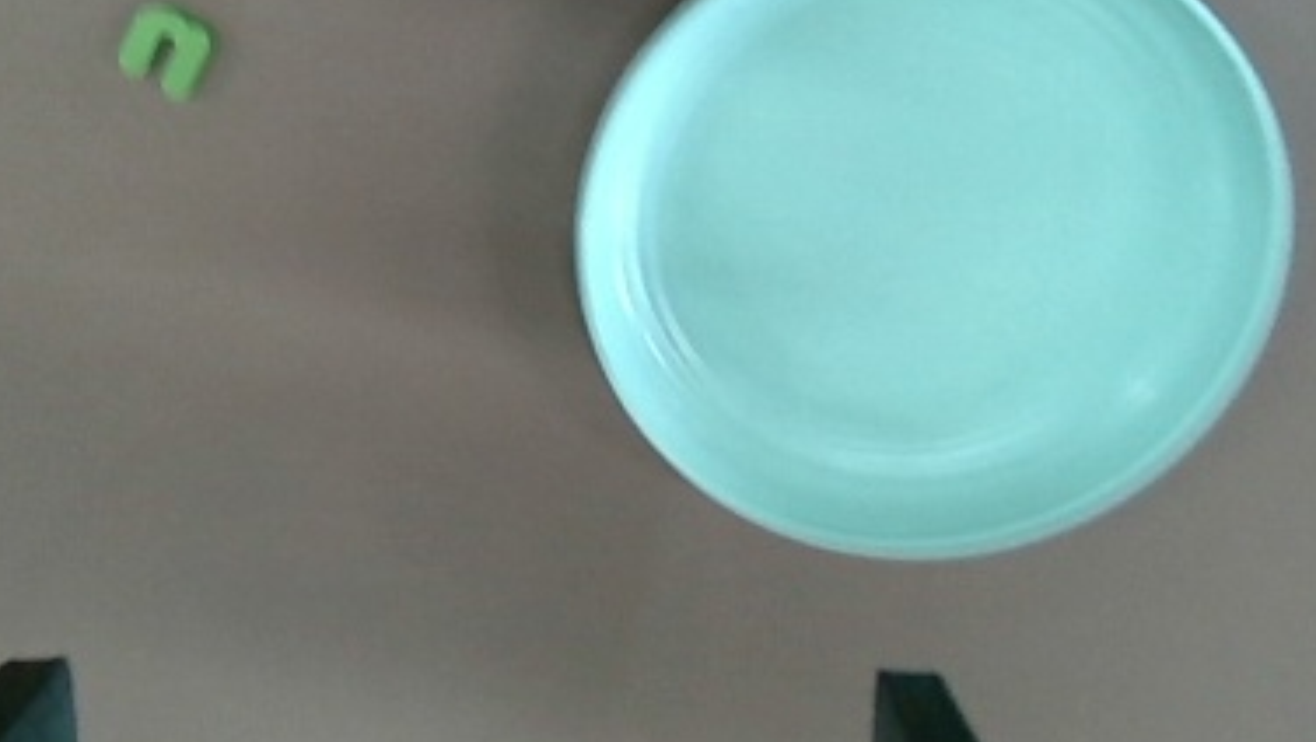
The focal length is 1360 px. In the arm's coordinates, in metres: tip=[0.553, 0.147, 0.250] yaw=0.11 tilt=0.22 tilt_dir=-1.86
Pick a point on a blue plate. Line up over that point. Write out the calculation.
Blue plate: at (936, 218)
Going straight down, the gripper lands at: (597, 164)
Error right in the picture ≈ 0.098 m
Error up in the picture ≈ -0.023 m
Picture right, in the arm's axes = (cos(yaw), sin(yaw)) = (cos(0.11), sin(0.11)) = (0.994, 0.110)
Picture up, in the arm's axes = (-sin(yaw), cos(yaw)) = (-0.110, 0.994)
Move = error right × picture right + error up × picture up = 0.098 × (0.994, 0.110) + (-0.023) × (-0.110, 0.994) = (0.100, -0.012) m
Target = tip + move = (0.553, 0.147) + (0.100, -0.012) = (0.653, 0.135) m
Distance to move = √(0.100² + (-0.012)²) = 0.101 m
Lined up to begin with (within 0.02 m)? 0.101 ≥ 0.02, so no
